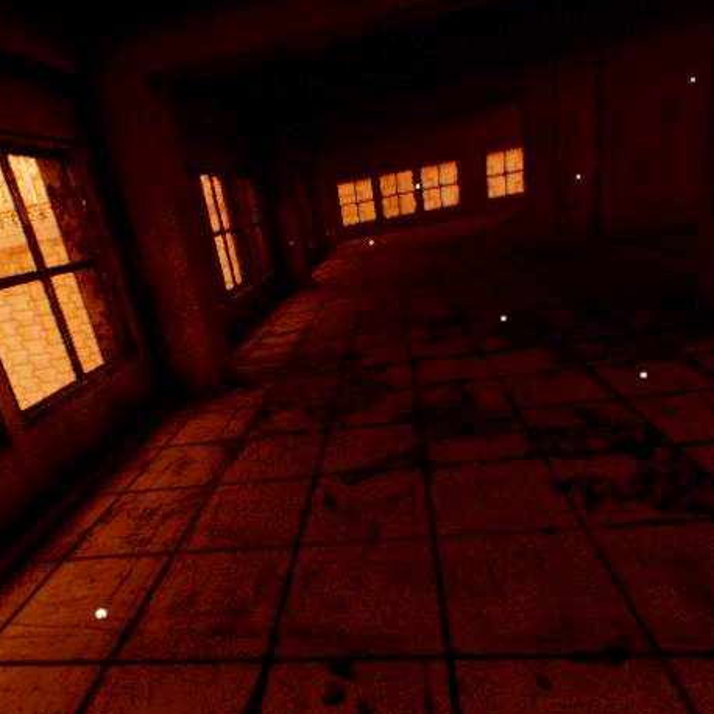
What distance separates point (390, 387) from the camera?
3.62 metres

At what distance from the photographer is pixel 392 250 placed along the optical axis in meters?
12.7

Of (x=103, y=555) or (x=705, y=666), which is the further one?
(x=103, y=555)

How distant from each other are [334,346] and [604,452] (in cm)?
291

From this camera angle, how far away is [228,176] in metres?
6.72

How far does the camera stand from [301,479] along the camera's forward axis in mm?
2542

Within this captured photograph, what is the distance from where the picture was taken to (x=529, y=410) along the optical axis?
2.94m

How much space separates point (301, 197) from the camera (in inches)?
512

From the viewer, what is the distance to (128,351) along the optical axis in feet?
12.2

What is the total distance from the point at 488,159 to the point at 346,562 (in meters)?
38.0

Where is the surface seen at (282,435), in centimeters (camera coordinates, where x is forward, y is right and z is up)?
(309, -48, -50)

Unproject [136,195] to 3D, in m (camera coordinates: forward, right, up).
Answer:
(3.62, -1.64, 1.18)

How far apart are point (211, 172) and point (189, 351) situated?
10.1ft

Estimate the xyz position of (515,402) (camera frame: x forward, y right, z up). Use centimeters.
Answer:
(306, 93, -28)

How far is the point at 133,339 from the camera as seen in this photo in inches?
148

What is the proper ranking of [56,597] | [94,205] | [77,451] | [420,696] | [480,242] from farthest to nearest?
1. [480,242]
2. [94,205]
3. [77,451]
4. [56,597]
5. [420,696]

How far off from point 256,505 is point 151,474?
0.87 metres

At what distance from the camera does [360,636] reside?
1.55 m

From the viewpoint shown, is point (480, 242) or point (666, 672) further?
point (480, 242)

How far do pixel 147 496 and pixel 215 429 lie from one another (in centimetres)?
82

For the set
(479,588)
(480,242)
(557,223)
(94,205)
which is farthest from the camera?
(480,242)

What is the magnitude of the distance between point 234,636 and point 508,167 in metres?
38.6

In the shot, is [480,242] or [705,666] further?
[480,242]
